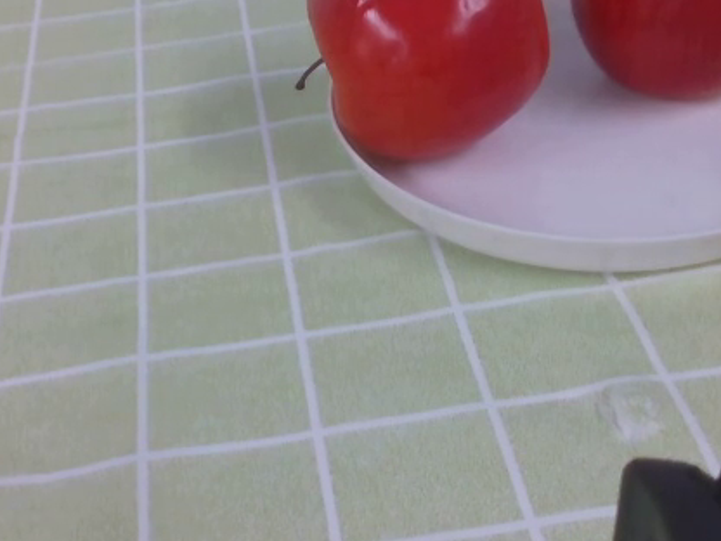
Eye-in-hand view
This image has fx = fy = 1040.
**Question:** in the picture how much farther away the spot at pixel (x=241, y=267) is than the spot at pixel (x=505, y=456)
(a) 6.7 cm
(b) 2.3 cm
(c) 3.3 cm
(d) 4.7 cm
**Answer:** a

**Question:** The spot at pixel (x=616, y=384) and the spot at pixel (x=18, y=234): which of them is farther from the lens?
(a) the spot at pixel (x=18, y=234)
(b) the spot at pixel (x=616, y=384)
**Answer:** a

**Question:** How much distance separates the camera from the white plate at pixel (x=617, y=182)?
(a) 119.2 cm
(b) 35.5 cm
(c) 65.0 cm
(d) 218.5 cm
**Answer:** b

**Question:** i need the depth for the apples at pixel (x=430, y=30)
(a) 60.7 cm
(b) 16.9 cm
(c) 114.9 cm
(d) 32.0 cm
**Answer:** d

**Question:** Can you tell how far the spot at pixel (x=279, y=288) is from the camera?
(a) 59.9 cm
(b) 10.1 cm
(c) 18.2 cm
(d) 33.0 cm
**Answer:** d

**Question:** At what distance from the camera does the spot at pixel (x=168, y=415) appear?
(a) 14.1 cm
(b) 29.3 cm
**Answer:** b

